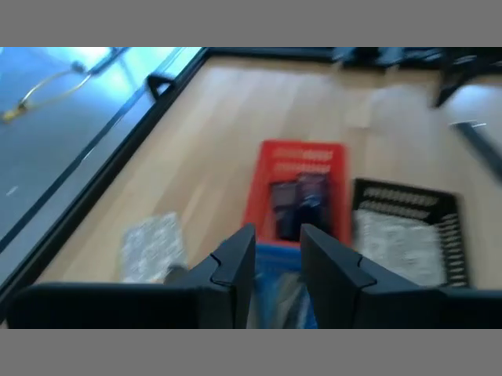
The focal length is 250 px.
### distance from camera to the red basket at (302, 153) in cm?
35.2 cm

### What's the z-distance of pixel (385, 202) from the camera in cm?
31.4 cm

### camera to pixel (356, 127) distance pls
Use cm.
43.0 cm

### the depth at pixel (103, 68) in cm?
249.4 cm

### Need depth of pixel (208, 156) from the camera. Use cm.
42.8 cm

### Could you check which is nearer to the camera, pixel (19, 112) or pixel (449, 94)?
pixel (449, 94)

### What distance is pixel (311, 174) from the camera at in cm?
35.5 cm

